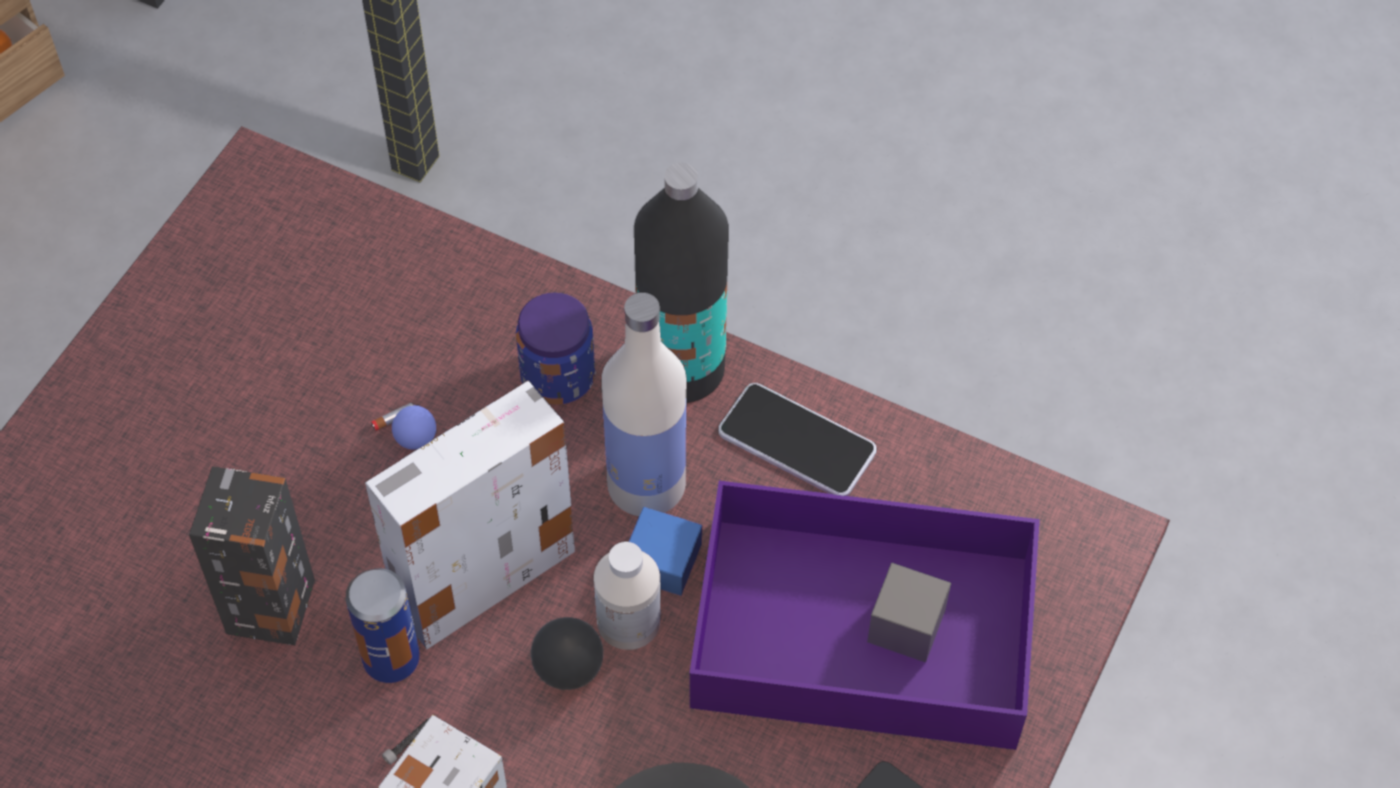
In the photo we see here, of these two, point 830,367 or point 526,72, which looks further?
point 526,72

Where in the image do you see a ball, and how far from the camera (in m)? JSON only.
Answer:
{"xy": [413, 427], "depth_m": 2.204}

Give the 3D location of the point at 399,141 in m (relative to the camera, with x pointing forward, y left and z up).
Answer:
(3.531, 0.465, 0.391)

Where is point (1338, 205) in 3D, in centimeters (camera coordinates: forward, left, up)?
(359.2, -100.6, 29.7)

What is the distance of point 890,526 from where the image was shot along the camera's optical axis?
215.5cm

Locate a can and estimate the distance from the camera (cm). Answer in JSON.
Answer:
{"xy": [383, 625], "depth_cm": 200.1}

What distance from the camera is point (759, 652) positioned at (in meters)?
2.119

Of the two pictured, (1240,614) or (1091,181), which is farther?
(1091,181)

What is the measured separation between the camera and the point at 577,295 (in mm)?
2337

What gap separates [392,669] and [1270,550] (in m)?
1.615

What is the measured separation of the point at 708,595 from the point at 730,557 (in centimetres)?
7.2

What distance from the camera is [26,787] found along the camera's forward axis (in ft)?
6.711

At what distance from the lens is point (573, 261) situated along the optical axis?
3524 millimetres

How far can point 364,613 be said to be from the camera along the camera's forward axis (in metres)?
1.992

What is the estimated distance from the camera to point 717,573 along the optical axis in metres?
2.163

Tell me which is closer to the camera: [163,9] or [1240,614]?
[1240,614]

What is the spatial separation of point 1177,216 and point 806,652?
1.680 metres

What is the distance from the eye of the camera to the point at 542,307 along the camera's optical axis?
2210mm

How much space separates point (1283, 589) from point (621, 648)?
4.675 feet
